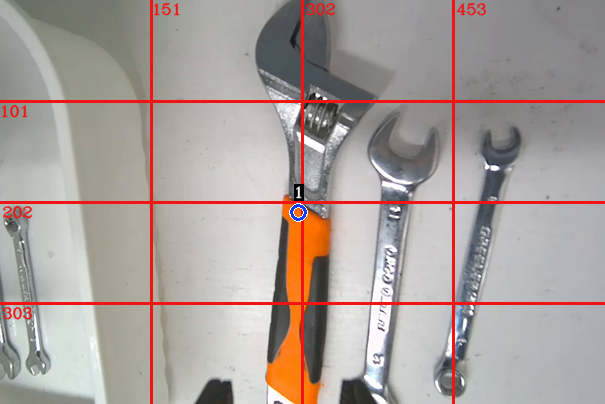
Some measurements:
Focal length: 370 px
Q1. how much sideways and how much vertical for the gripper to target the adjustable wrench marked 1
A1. Right by 0.9 centimeters, up by 0.3 centimeters

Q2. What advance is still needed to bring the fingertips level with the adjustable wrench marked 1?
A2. 8.4 centimeters

